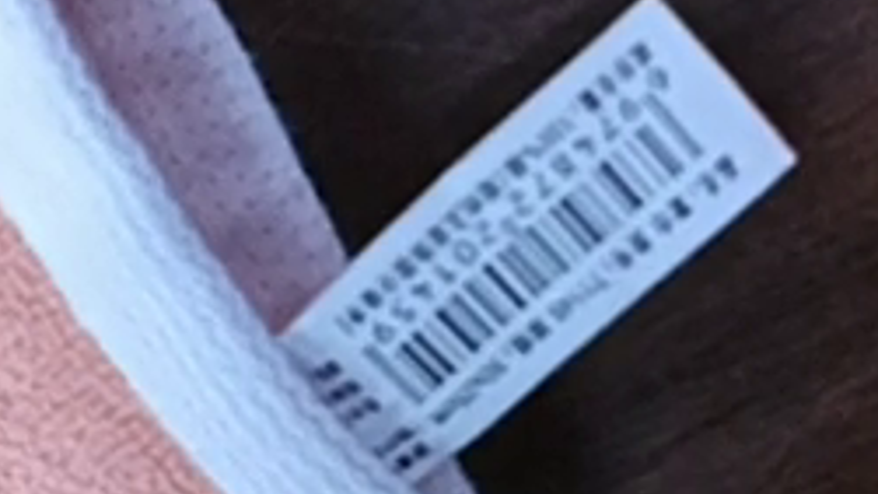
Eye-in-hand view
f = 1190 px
Would panning the wrist camera slightly right bring the white label at [634, 155] nearer the image centre?
A) no B) yes
B
To set a sponge in the same half of the image as the white label at [634, 155], should the robot put it in the left or right half?
A) left B) right
B
